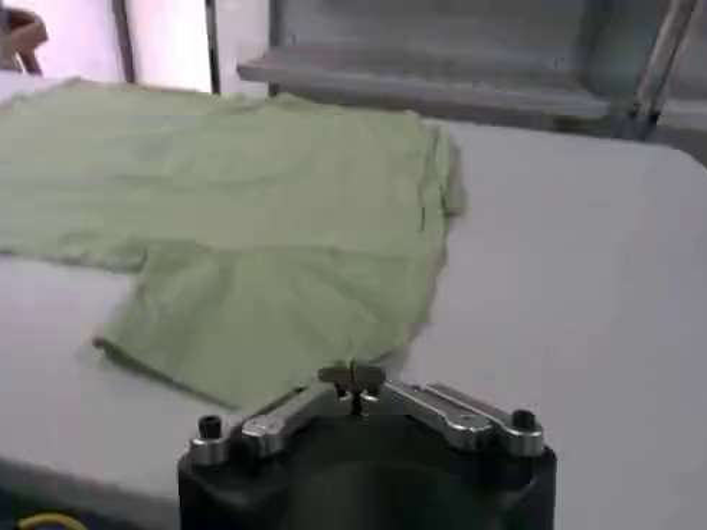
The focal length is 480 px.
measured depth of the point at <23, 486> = 7.6 inches
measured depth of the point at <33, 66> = 59.8 inches
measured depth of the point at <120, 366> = 9.3 inches
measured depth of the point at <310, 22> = 57.8 inches
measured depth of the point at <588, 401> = 9.6 inches
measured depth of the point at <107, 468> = 7.5 inches
